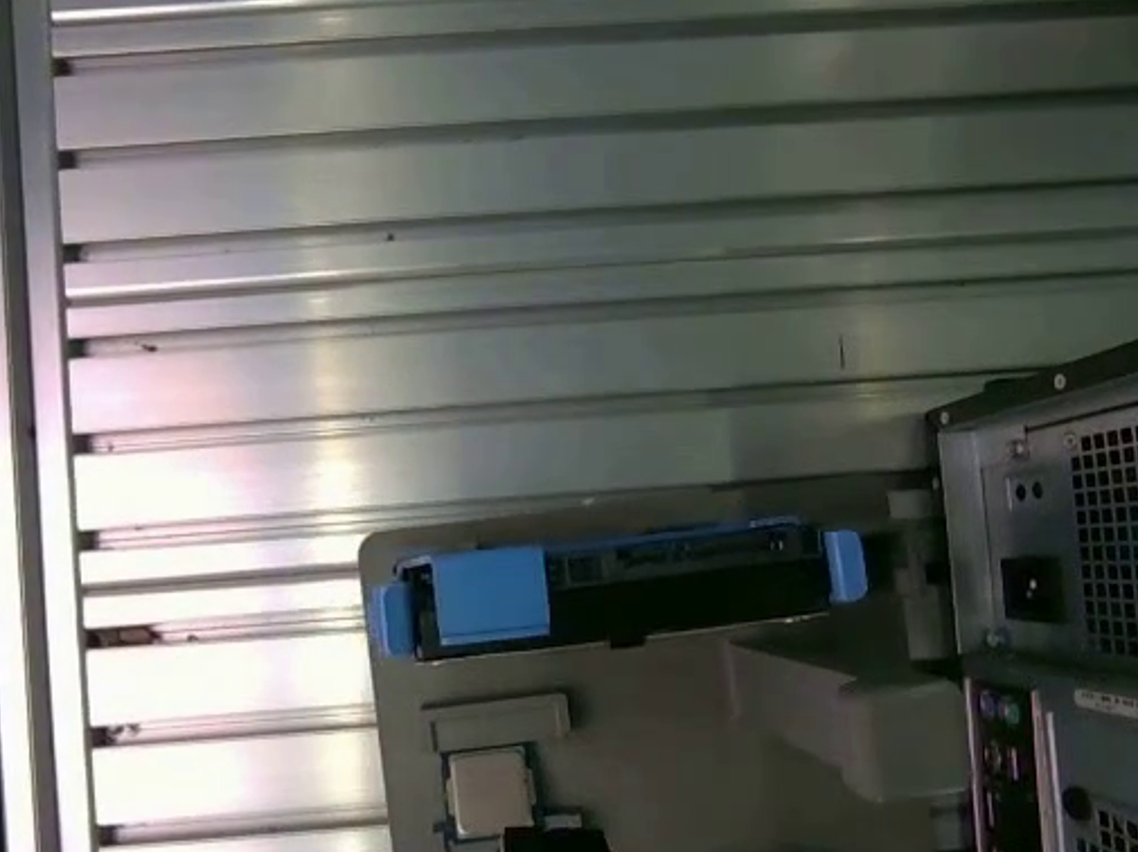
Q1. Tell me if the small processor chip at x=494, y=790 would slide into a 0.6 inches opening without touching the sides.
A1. No

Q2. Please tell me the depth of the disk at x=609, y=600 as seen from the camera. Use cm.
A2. 21.3 centimeters

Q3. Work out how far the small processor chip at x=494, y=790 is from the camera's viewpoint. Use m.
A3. 0.347 meters

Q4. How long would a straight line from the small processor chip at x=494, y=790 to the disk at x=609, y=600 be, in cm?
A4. 16.1 centimeters

